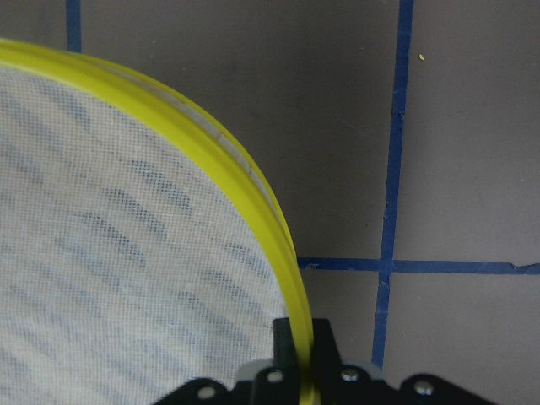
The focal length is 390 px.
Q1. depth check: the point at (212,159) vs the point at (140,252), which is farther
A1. The point at (140,252)

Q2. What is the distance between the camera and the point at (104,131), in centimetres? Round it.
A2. 13 centimeters

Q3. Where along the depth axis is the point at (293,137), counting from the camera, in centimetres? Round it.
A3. 29 centimeters

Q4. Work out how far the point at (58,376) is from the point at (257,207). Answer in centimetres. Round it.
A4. 12 centimeters

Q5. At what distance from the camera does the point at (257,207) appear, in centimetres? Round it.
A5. 12 centimeters

